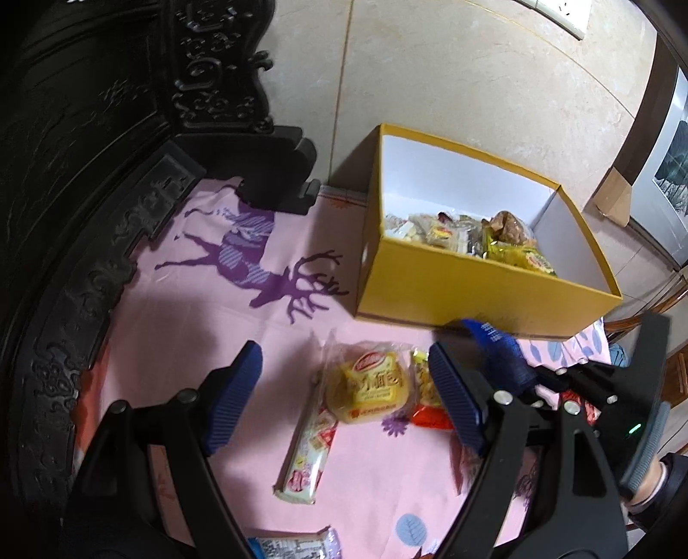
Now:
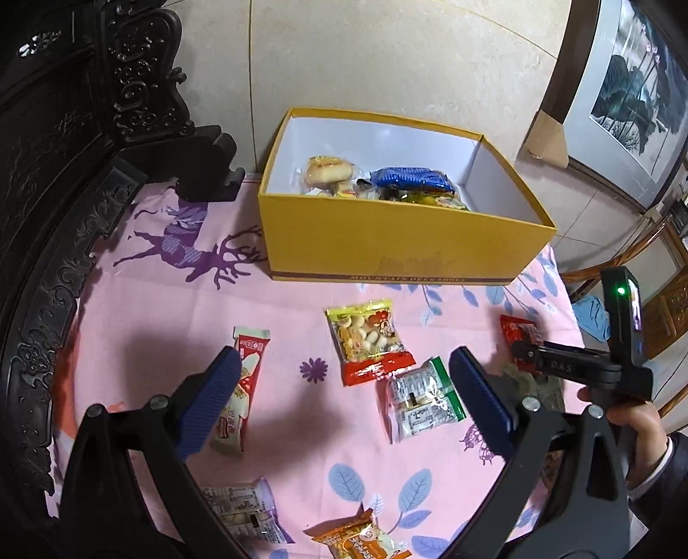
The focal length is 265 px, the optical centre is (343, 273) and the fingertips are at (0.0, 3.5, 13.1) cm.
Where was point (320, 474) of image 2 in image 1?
[388, 523]
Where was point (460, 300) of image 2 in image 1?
[527, 354]
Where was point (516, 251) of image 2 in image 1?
[582, 314]
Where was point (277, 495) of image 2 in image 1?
[343, 543]
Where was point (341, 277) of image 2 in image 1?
[426, 324]
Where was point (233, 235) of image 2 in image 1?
[306, 258]
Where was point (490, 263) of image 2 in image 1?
[561, 324]
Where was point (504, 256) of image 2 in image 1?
[571, 318]
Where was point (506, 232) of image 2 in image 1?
[580, 298]
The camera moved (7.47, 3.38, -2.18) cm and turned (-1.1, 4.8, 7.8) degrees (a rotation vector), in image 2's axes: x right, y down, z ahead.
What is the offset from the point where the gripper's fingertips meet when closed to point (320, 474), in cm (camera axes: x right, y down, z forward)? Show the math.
In image 1: (388, 523)
Lens distortion: too large to triangulate
Estimated depth ≈ 17.9 cm
Right of the camera ≈ -2.0 cm
Down from the camera ≈ 17.4 cm
From the fingertips = (right, down, depth) − fingertips = (-2.0, 17.4, 17.9) − (0.0, 3.5, 13.1) = (-2.0, 13.9, 4.8) cm
Between the fingers? no
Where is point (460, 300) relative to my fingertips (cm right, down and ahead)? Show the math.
In image 1: (527, 354)
Lens distortion: too large to triangulate
Estimated depth ≈ 30.4 cm
Right of the camera ≈ 14.5 cm
Down from the camera ≈ 3.3 cm
From the fingertips = (right, down, depth) − fingertips = (14.5, 3.3, 30.4) − (0.0, 3.5, 13.1) = (14.5, -0.2, 17.3) cm
Between the fingers? no
